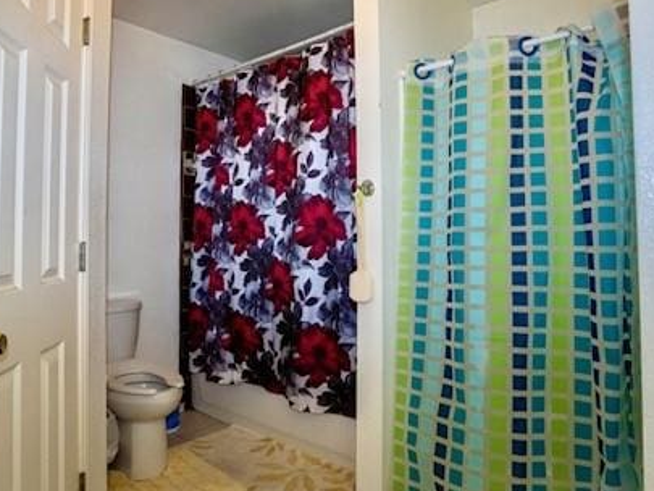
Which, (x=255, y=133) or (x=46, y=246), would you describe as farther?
(x=255, y=133)

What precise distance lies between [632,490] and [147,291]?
231 cm

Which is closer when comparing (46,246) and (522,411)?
(46,246)

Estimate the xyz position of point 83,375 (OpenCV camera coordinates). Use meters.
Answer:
(-0.76, 0.40, 1.32)

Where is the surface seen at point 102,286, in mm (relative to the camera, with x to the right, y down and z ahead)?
(-790, 143, 1466)

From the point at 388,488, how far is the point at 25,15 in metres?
1.93

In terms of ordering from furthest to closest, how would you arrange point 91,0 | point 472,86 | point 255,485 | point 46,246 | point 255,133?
point 255,133, point 255,485, point 472,86, point 91,0, point 46,246

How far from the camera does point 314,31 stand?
2.61 m

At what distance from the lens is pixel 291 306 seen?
2.22 meters

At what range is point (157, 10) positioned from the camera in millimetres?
2260

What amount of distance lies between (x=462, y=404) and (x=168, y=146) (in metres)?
2.14

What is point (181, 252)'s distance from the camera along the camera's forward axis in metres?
2.73

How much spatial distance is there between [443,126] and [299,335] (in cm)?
118

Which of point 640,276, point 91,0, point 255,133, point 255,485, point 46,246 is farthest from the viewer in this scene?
point 255,133

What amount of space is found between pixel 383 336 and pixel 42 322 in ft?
3.83

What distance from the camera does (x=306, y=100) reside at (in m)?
2.11

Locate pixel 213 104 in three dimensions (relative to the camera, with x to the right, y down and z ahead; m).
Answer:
(-0.71, -0.88, 2.58)

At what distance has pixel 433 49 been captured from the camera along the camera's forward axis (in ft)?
6.66

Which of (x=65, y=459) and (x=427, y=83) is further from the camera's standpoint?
(x=427, y=83)

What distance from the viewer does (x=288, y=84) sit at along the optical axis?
222cm

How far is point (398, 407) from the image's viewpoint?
175 centimetres

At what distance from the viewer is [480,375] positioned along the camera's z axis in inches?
61.9

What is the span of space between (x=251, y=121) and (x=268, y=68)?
0.30 meters
